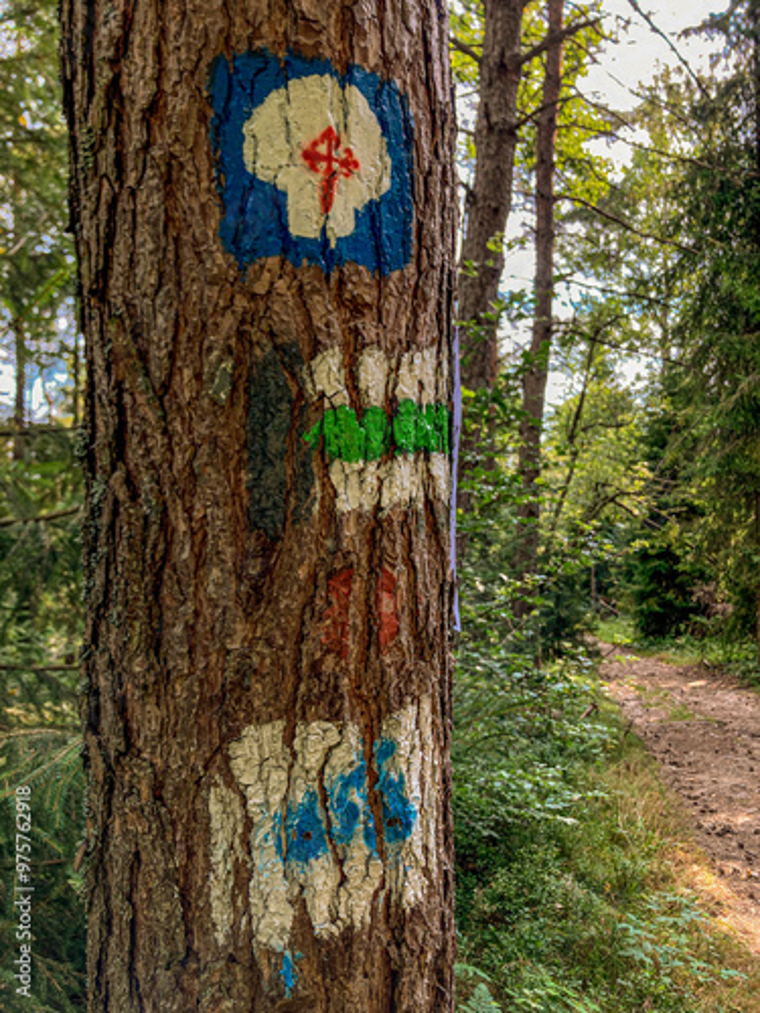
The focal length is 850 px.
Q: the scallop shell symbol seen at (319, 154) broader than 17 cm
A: No
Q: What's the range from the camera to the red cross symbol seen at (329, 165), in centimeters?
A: Around 51.0 cm
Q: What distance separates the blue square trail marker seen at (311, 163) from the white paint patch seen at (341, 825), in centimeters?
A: Around 40.3 cm
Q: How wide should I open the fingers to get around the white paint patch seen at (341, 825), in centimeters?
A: Around 14.6 cm
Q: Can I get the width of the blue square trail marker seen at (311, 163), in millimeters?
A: Around 135 mm
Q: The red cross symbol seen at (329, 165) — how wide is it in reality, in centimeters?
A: Around 2.9 cm
